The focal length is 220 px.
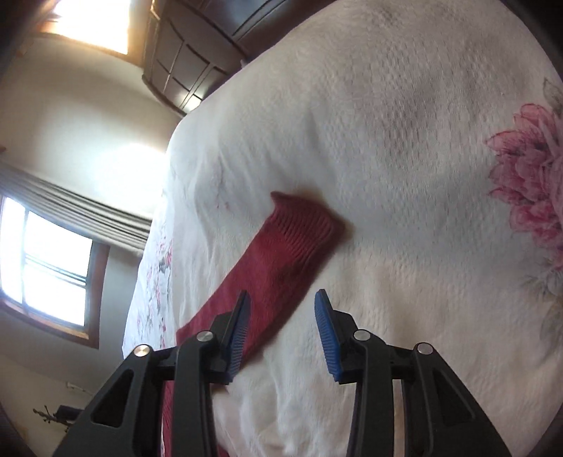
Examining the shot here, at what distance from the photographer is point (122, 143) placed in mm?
1349

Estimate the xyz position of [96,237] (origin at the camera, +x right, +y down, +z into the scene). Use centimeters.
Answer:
(-154.9, -1.9, 132.2)

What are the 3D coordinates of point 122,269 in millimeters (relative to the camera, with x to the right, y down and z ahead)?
(-1486, 279, 1621)

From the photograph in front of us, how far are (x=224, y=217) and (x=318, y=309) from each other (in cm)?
24.6

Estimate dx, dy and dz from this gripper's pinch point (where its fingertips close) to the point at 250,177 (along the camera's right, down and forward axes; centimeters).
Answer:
(-3.9, -11.2, 12.5)

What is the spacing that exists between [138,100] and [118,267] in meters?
1.549

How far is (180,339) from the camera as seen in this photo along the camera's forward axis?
361 mm

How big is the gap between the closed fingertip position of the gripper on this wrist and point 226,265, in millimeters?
183

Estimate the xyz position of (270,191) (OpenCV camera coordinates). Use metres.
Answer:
(-0.012, -0.053, 0.235)

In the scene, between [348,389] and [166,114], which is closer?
[348,389]

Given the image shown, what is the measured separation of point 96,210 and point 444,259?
6.619 ft

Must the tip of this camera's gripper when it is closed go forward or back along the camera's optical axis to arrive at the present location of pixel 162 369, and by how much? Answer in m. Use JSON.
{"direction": "back", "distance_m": 0.071}

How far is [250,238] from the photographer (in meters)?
0.263

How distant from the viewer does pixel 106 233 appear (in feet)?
4.512

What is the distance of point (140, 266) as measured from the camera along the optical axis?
115.4 cm

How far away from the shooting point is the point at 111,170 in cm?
133.8

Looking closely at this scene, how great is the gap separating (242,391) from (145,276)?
101.7 centimetres

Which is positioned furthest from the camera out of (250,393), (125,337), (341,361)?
(125,337)

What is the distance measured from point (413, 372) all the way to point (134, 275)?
2.212 metres

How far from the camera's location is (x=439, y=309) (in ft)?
0.327

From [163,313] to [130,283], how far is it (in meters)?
1.600

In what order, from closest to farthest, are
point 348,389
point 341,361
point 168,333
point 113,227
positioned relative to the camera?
point 341,361 < point 348,389 < point 168,333 < point 113,227

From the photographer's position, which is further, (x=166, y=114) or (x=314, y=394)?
(x=166, y=114)

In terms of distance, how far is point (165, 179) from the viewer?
787 millimetres

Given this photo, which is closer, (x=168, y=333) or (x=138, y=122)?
(x=168, y=333)

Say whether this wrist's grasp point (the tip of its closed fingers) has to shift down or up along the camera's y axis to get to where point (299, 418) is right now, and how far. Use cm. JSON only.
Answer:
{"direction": "down", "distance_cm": 12.4}

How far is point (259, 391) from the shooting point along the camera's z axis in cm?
19.0
